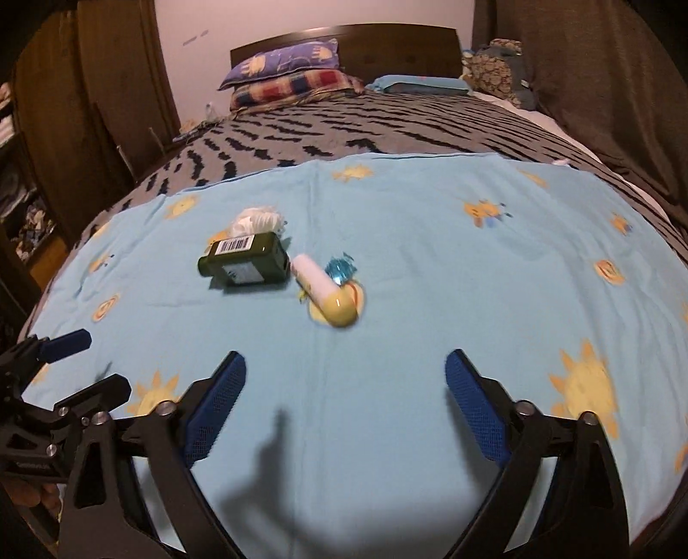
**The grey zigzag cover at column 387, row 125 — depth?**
It's 0.552 meters away.

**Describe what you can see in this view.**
A gripper with blue pads reaches over a bed spread with a light blue cloth that has yellow sun designs. A few small items lie on the cloth, including a dark green bottle, a pink and yellow tube-shaped item and a shiny teal item. Behind them are a grey and black striped cover, several pillows and a dark headboard.

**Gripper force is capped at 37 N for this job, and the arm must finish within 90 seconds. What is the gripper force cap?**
37 N

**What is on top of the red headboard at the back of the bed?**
The headboard is dark brown, not red, and nothing is clearly resting on top of it.

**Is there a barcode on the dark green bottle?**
Yes, there is one.

